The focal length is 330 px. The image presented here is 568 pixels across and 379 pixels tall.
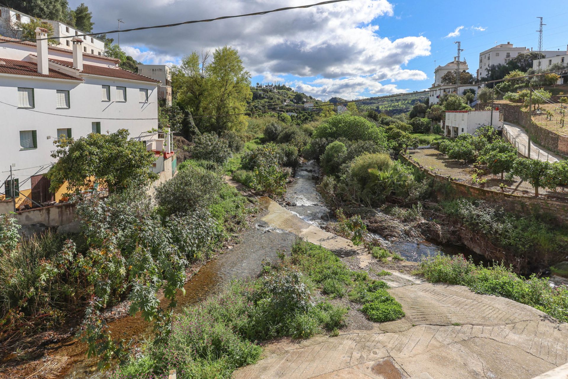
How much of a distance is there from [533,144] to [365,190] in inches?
699

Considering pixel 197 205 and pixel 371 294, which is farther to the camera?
pixel 197 205

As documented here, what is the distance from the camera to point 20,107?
1662cm

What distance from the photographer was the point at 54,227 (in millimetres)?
12906

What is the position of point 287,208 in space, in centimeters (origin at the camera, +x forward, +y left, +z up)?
(2425, -27, -143)

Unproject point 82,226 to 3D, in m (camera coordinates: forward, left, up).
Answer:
(10.98, 6.72, -1.25)

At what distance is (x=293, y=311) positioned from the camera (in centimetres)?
880

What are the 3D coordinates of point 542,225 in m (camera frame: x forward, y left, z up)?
(16.09, -12.62, -1.77)

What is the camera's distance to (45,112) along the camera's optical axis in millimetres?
18000

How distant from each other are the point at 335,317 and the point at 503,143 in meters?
21.0

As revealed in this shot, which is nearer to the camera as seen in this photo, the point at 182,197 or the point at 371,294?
the point at 371,294

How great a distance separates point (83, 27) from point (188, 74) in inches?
1406

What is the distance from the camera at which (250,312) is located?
8.96m

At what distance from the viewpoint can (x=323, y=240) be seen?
17312mm

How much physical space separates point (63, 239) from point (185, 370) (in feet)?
28.8

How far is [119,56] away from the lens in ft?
171

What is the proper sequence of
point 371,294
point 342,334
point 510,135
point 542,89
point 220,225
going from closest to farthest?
point 342,334
point 371,294
point 220,225
point 510,135
point 542,89

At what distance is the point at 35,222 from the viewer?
495 inches

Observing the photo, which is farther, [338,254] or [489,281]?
[338,254]

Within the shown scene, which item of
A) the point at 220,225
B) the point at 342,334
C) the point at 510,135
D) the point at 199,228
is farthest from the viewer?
the point at 510,135

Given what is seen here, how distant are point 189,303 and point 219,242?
5058mm

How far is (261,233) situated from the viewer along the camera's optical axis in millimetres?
18578

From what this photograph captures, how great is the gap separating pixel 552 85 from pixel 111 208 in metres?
60.7
